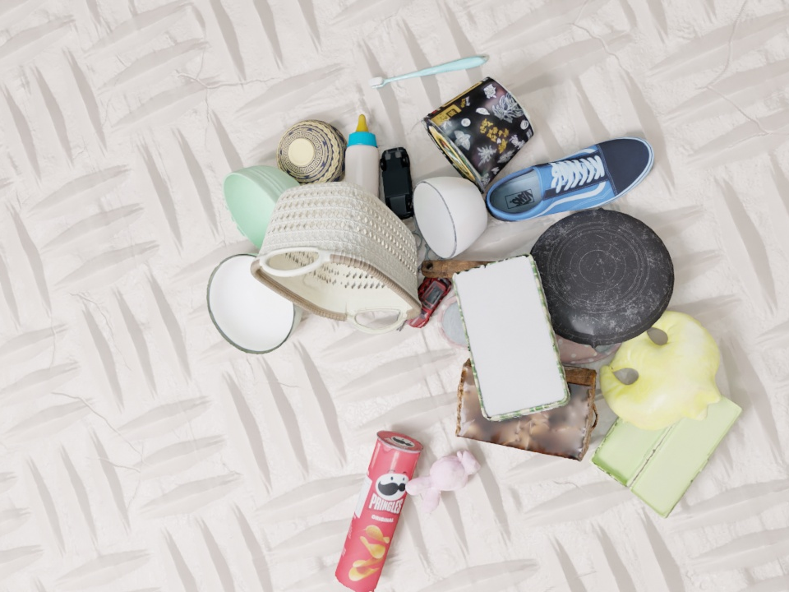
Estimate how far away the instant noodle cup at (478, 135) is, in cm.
104.9
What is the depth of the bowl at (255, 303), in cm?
114.2
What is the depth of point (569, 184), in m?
0.995
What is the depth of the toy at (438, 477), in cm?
110.7
